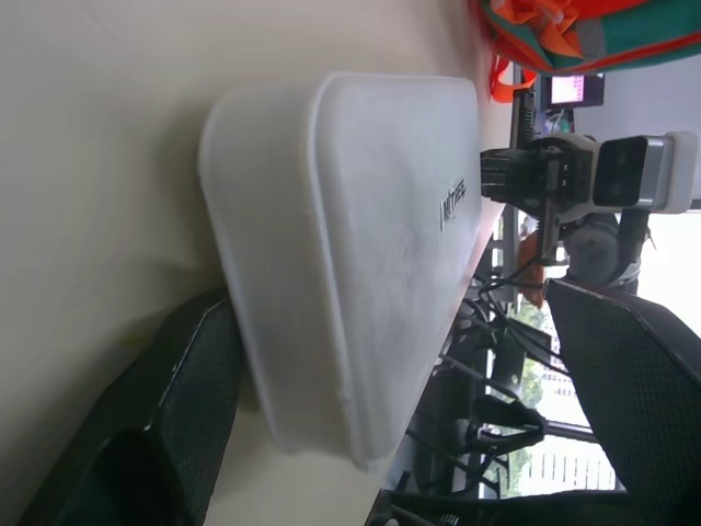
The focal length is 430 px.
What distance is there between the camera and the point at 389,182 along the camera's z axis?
0.09 meters

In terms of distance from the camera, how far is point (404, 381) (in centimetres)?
9.8

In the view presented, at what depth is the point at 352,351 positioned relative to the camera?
75mm

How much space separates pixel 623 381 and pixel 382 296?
44mm

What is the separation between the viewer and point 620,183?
26.2 cm

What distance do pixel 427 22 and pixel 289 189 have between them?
198mm

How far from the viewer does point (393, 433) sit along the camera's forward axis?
89mm

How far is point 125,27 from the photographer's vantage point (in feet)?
0.23

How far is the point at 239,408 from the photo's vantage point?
0.330 feet

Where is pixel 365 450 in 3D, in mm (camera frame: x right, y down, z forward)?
(3, 35, 81)

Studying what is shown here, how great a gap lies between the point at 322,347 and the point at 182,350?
23 mm

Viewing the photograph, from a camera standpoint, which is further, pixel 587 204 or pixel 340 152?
pixel 587 204

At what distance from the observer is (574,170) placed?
286 mm

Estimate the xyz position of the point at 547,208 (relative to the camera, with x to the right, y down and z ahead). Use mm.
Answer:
(138, -39, 302)

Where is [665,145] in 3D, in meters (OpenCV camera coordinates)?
(0.182, -0.069, 0.246)

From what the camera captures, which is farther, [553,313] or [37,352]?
[553,313]

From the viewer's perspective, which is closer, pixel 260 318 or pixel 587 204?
pixel 260 318

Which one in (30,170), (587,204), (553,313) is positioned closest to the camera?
(30,170)

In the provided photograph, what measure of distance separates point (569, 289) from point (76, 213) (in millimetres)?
94

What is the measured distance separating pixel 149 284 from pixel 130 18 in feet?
0.15

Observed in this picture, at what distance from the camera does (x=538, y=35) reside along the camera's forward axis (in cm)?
31.6

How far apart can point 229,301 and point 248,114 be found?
3.3cm

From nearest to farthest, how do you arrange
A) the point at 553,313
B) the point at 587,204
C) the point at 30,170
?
the point at 30,170 → the point at 553,313 → the point at 587,204
